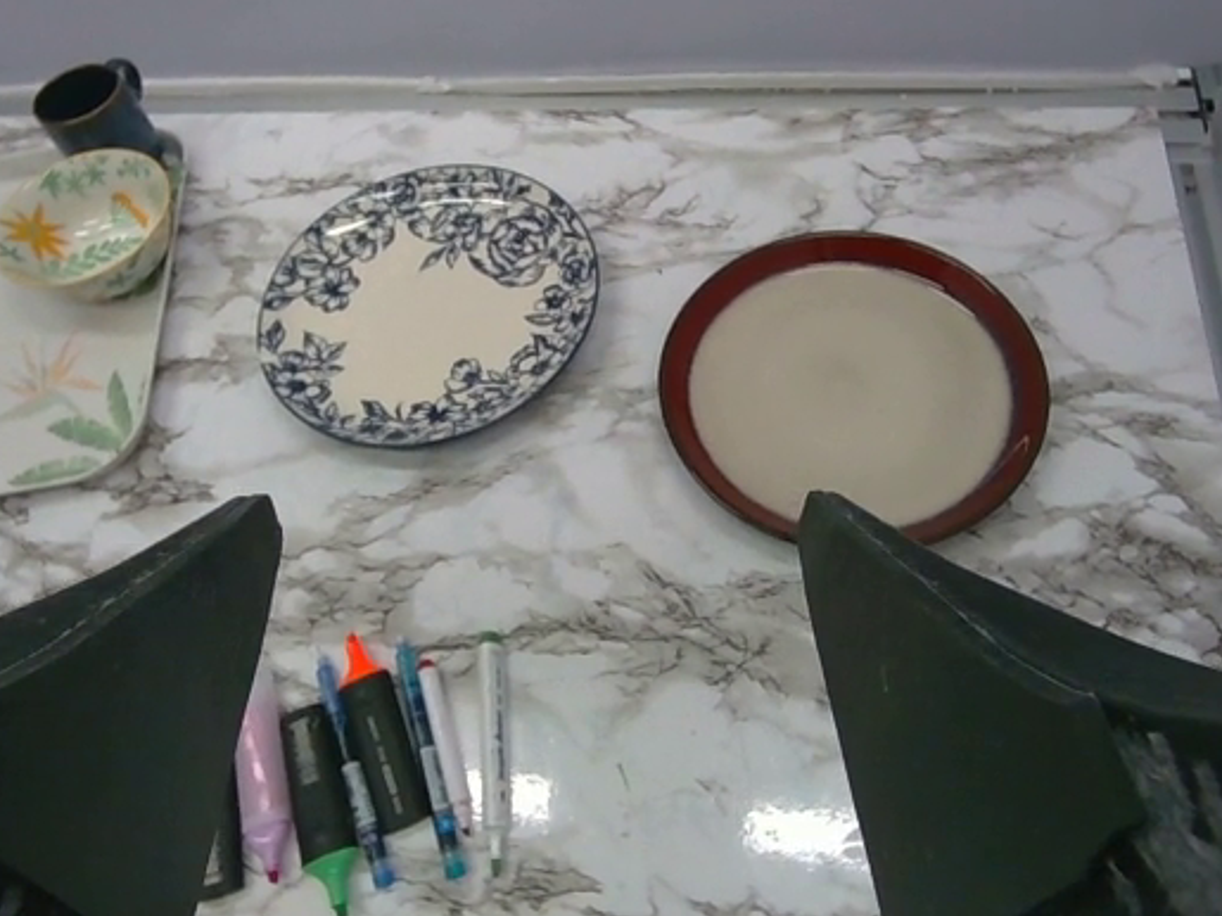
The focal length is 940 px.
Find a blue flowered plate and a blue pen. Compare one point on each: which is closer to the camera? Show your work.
Blue flowered plate: pixel (433, 300), depth ≈ 59.4 cm
Blue pen: pixel (368, 834), depth ≈ 43.4 cm
Depths: 43.4 < 59.4
Closer to the camera: blue pen
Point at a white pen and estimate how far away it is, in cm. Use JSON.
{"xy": [489, 656], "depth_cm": 46.6}
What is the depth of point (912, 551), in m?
0.11
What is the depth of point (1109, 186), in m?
0.57
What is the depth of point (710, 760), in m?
0.44
